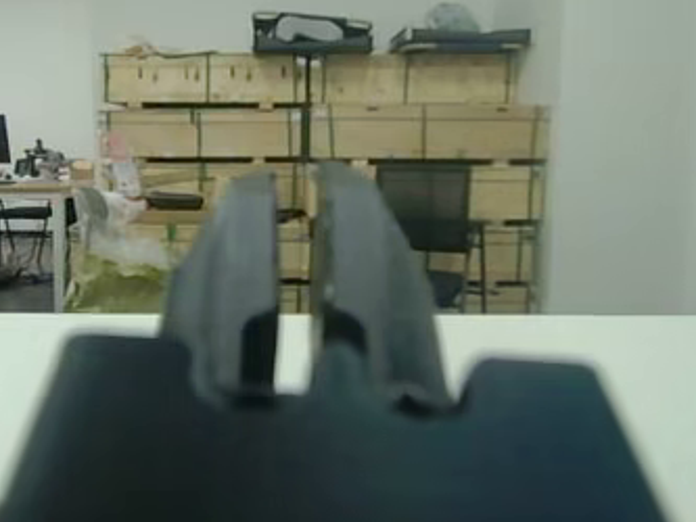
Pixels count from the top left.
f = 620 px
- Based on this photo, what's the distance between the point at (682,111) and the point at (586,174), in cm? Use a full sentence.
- The segment joining the point at (682,111) and the point at (586,174) has a length of 46.0 centimeters.
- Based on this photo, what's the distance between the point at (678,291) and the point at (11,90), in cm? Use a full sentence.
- The segment joining the point at (678,291) and the point at (11,90) has a length of 454.8 centimeters.
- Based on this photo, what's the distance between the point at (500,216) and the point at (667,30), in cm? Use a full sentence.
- The segment joining the point at (500,216) and the point at (667,30) has a length of 103.9 centimeters.
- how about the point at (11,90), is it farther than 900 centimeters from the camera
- no
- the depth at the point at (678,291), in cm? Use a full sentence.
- Relative to the camera, the point at (678,291) sits at a depth of 285.5 centimeters.
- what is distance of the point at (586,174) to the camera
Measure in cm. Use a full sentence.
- The distance from the camera to the point at (586,174) is 281.0 centimeters.
